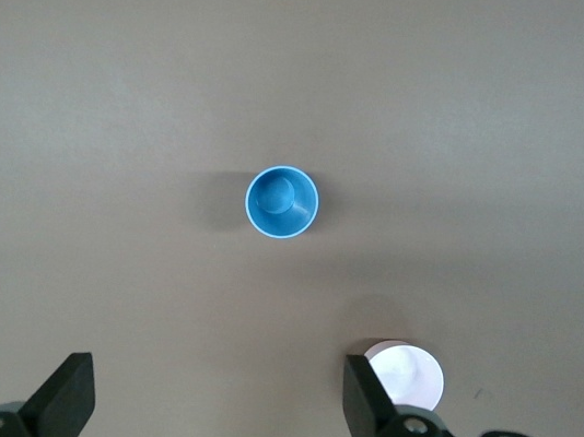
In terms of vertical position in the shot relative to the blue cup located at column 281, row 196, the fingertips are further down.
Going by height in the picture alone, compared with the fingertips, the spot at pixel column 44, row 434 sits lower.
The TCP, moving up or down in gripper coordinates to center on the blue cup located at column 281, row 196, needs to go 6 centimetres up.
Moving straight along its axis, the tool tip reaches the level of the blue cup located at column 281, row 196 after 42 centimetres.
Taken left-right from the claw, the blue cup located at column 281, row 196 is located 6 centimetres right.
